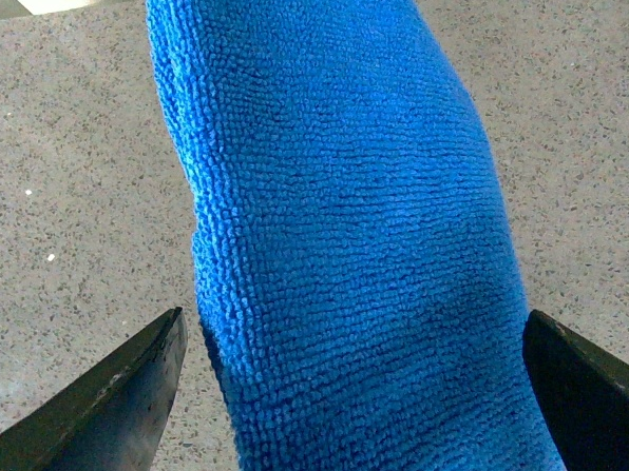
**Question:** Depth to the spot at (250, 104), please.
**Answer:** 9.7 cm or so.

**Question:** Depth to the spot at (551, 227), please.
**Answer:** 24.9 cm or so.

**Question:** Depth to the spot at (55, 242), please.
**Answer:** 28.2 cm or so.

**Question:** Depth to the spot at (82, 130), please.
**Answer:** 30.4 cm or so.

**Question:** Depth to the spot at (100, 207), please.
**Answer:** 28.5 cm or so.

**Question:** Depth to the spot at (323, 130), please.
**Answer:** 10.6 cm or so.

